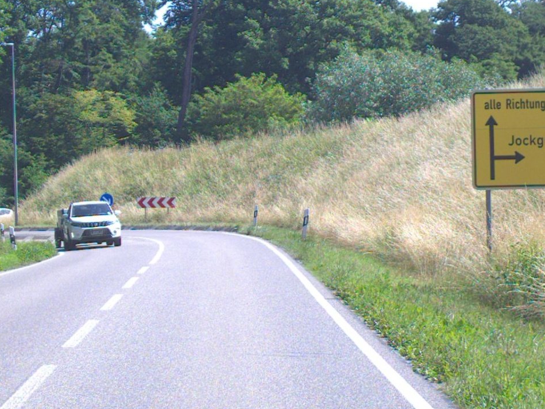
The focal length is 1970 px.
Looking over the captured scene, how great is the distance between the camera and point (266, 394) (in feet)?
47.5

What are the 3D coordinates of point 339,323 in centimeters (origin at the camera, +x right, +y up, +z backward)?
(74, -132, -2199)

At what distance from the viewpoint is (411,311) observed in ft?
69.0

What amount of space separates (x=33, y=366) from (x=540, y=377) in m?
4.69

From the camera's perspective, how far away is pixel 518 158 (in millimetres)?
27977

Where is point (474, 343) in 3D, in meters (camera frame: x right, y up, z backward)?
(1.73, -1.18, -16.84)

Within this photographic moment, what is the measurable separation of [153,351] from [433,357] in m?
2.70

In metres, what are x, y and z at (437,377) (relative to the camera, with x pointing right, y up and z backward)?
(1.33, -1.38, -15.82)

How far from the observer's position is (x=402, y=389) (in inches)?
585

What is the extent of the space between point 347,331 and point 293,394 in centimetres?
638

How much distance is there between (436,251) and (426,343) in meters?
17.6

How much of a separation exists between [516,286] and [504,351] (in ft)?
33.3

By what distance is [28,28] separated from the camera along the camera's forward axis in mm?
61498

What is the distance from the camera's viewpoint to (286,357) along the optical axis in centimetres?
1755

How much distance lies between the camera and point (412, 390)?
14757 mm

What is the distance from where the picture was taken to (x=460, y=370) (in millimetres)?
15550

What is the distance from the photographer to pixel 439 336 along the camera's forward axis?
18.5m
